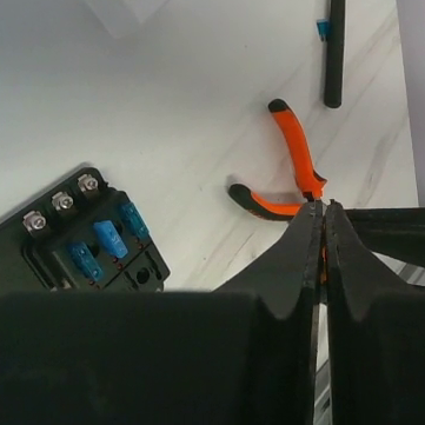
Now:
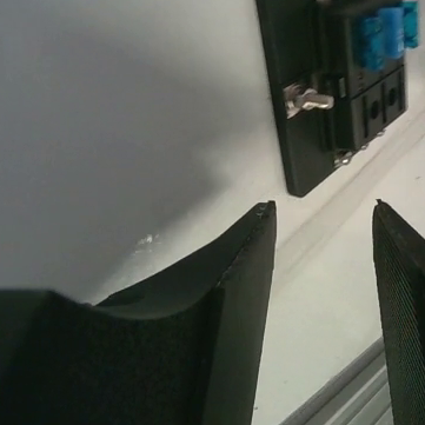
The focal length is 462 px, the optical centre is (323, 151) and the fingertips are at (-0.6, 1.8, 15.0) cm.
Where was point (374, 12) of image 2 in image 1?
[78, 238]
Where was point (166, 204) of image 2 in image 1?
out of view
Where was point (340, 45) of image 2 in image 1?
[59, 269]
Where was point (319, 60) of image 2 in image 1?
[50, 283]
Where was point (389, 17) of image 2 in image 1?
[100, 229]
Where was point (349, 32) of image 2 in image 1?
[60, 259]
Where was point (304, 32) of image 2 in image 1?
[26, 266]
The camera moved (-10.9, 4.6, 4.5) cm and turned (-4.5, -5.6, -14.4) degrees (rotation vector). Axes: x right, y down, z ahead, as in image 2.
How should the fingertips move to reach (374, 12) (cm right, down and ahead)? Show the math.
Match in image 1: (78, 238)
Lens distortion: small
Corrected for the turn = (78, 238) rotated by (4.5, 5.6, 14.4) degrees = (126, 144)
Disparity in x = 126 - 374 = -248 px
Pixels from centre = 126 - 323 = -197 px
Depth = (focal length * move right - pixels from centre * move ahead) / disparity = (462 * (-10.9) - (-197) * 4.5) / (-248) = (-5035.8 - (-886.5)) / (-248) = -4149.3 / (-248) = 16.7 cm
Right of the camera = (x - centre x) * depth / focal length = (374 - 323) * 16.7 / 462 = 1.8 cm
Down from the camera = (y - centre y) * depth / focal length = (12 - 151) * 16.7 / 462 = -5.0 cm
From the fingertips = (right, down, depth) - fingertips = (1.8, -5.0, 16.7) - (-0.6, 1.8, 15.0) = (2.4, -6.8, 1.7) cm
Between the fingers? no
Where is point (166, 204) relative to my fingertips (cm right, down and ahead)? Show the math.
Match in image 1: out of view, so can't triangulate
Depth ~ 14.2 cm
Right of the camera = (x - centre x) * depth / focal length = (166 - 323) * 14.2 / 462 = -4.8 cm
Down from the camera = (y - centre y) * depth / focal length = (204 - 151) * 14.2 / 462 = 1.6 cm
From the fingertips = (right, down, depth) - fingertips = (-4.8, 1.6, 14.2) - (-0.6, 1.8, 15.0) = (-4.2, -0.2, -0.8) cm
Between the fingers? maybe
